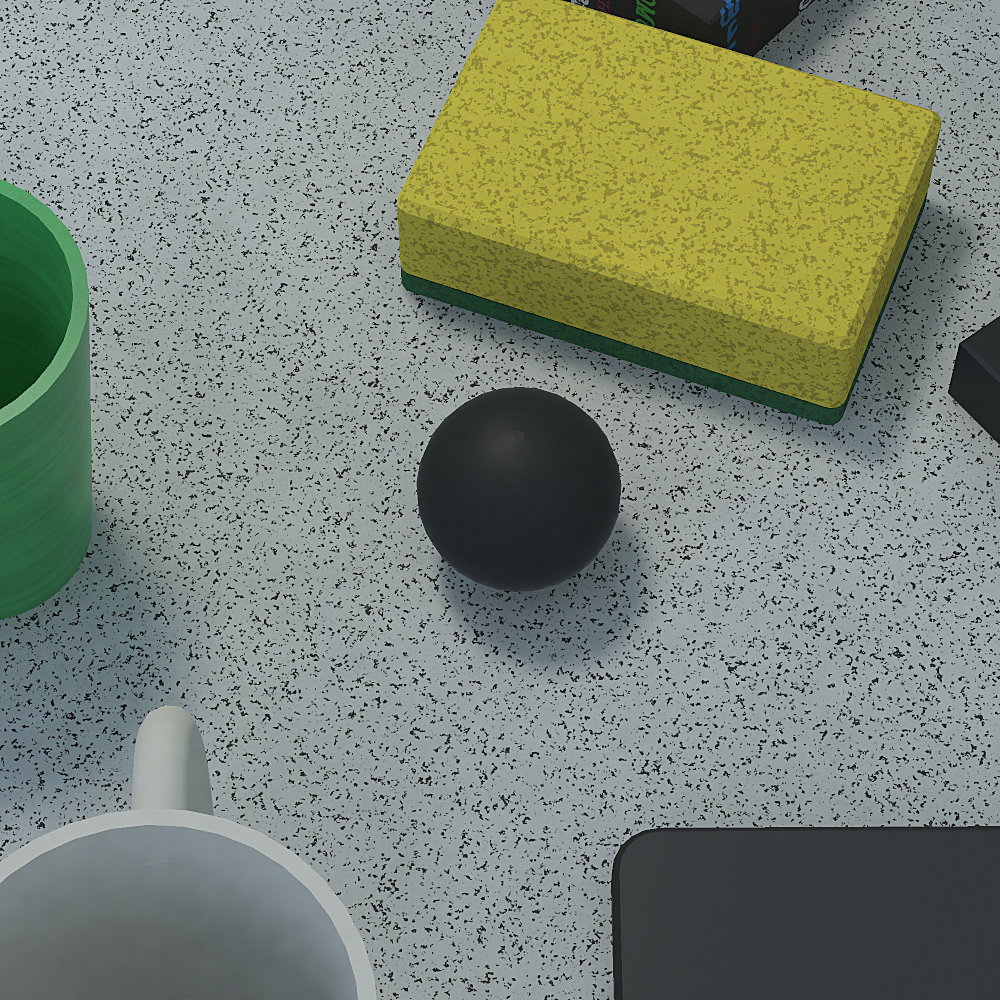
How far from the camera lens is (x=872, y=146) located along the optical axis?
25.31 inches

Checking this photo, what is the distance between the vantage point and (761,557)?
2.061ft

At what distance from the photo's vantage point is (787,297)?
0.62m

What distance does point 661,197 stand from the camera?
63.6 centimetres

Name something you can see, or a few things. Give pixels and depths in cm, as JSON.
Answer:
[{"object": "ball", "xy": [518, 489], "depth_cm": 59.1}]

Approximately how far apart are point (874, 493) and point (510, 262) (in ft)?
0.31

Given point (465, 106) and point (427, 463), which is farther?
point (465, 106)

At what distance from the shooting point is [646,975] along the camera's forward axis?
571 mm

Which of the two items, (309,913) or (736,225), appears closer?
(309,913)

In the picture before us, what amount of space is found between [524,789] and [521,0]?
0.18m

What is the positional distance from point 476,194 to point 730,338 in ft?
0.21

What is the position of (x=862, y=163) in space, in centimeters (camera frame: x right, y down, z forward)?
(7.9, -7.4, 64.1)

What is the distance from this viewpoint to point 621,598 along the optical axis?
62.3 centimetres

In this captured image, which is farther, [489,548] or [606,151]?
[606,151]

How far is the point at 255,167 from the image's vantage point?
682 mm

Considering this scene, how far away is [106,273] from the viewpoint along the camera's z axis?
0.67m

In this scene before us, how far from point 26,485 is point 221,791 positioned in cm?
7.7

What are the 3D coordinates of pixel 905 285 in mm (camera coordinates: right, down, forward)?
(92, -49, 664)
